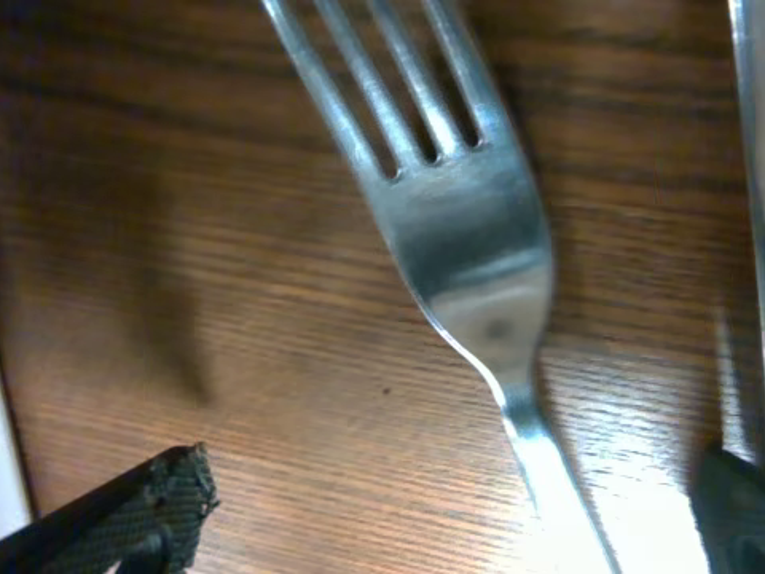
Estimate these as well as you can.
Judging by the photo, are the gripper fingertips left of the fork handle at [571, 526] or right of it?
left
The metal fork at [458, 214] stays where it is. Does the fork handle at [571, 526] need to move up or down in the image to get there?
up
